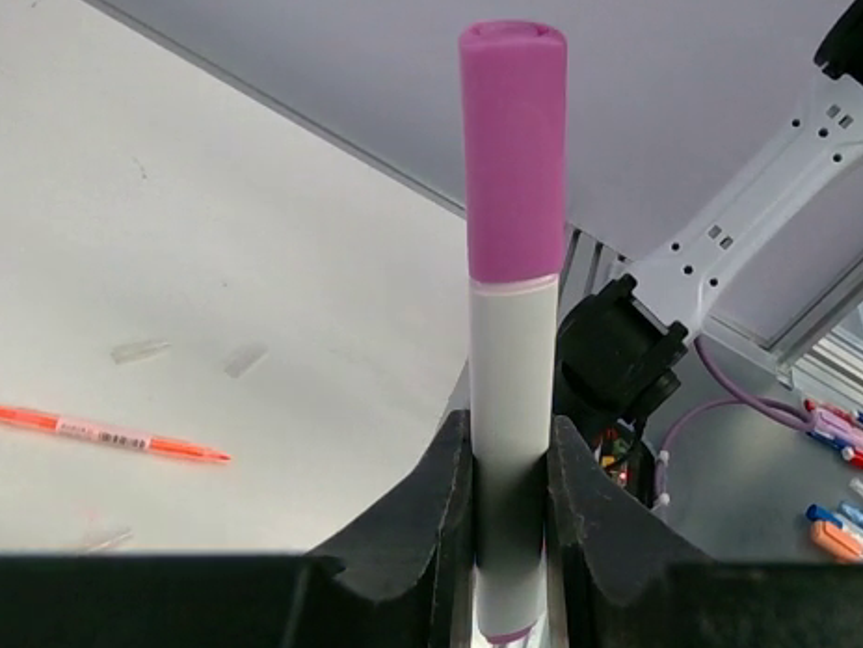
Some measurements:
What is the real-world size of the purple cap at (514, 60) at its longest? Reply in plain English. It's about 3.0 cm long.
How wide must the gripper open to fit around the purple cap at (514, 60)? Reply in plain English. The purple cap at (514, 60): about 1.1 cm.
